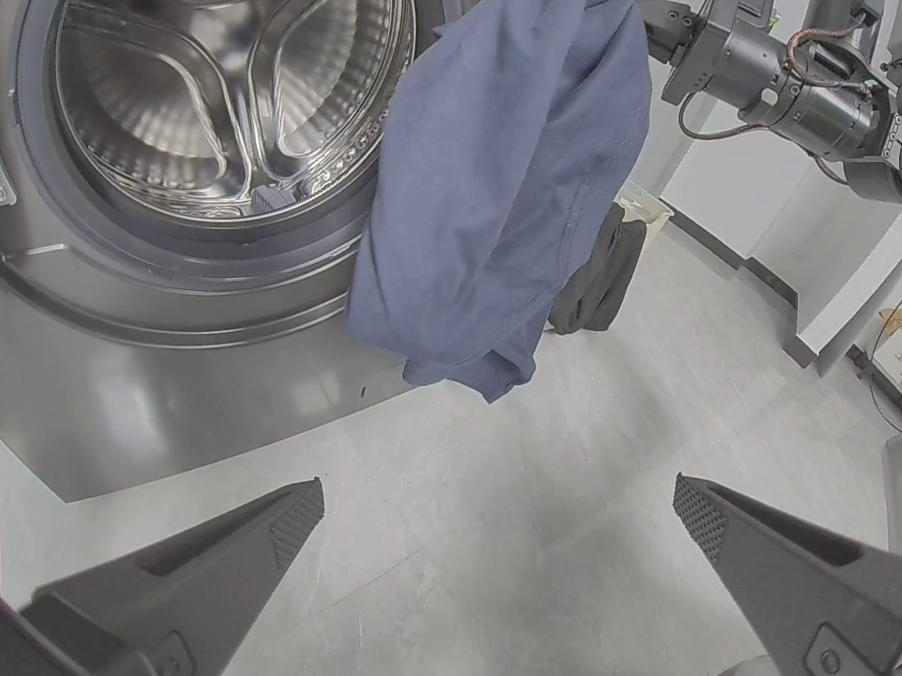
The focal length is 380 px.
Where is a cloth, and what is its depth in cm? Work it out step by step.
Position in the image: (589, 301)
Edges: (569, 332), (638, 221)
Apparent span = sqrt((638 - 569)**2 + (332 - 221)**2) = 131 px
Actual span ~ 28.3 cm
Depth = focal length * actual span / apparent span = 380 * 28.3 / 131 = 82.1 cm
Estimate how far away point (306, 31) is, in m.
0.402
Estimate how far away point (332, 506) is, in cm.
43.0
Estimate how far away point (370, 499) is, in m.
0.458
